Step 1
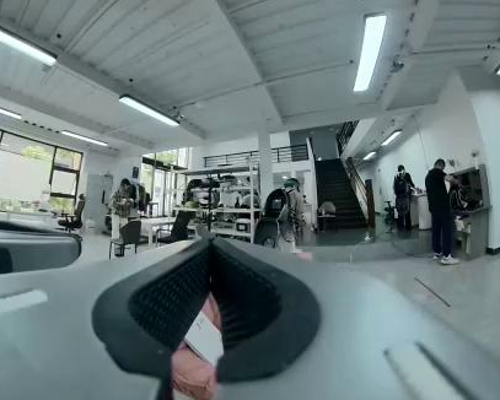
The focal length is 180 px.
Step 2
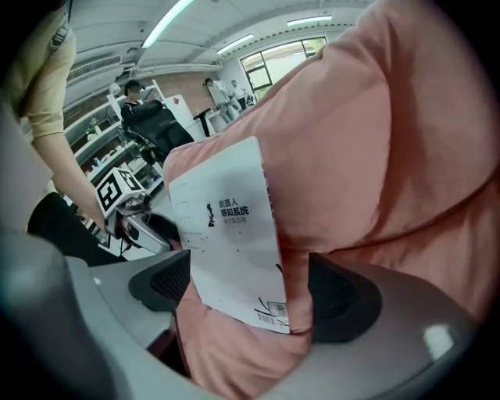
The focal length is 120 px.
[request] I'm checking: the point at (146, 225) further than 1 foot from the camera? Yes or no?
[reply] no
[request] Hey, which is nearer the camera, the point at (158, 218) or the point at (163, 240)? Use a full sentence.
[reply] Comparing how far the point at (158, 218) and the point at (163, 240) are from the camera, the nearer is the point at (163, 240).
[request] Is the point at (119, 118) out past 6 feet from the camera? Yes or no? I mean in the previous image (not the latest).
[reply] yes
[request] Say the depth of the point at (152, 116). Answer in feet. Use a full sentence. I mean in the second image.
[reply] Seen from the camera, the point at (152, 116) lies at a depth of 2.9 feet.
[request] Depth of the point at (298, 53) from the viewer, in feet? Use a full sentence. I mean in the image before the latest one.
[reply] From the look of it, the point at (298, 53) is 5.8 feet from the camera.
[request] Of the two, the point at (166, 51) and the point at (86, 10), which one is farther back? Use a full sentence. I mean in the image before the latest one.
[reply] From the camera's viewpoint, the farther of the point at (166, 51) and the point at (86, 10) is the point at (166, 51).
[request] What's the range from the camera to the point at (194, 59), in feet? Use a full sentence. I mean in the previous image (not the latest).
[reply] The camera sees the point at (194, 59) at a depth of 5.7 feet.
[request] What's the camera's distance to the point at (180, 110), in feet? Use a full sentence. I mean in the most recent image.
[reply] The distance from the camera to the point at (180, 110) is 7.1 feet.
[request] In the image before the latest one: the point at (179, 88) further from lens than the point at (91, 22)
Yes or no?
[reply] yes
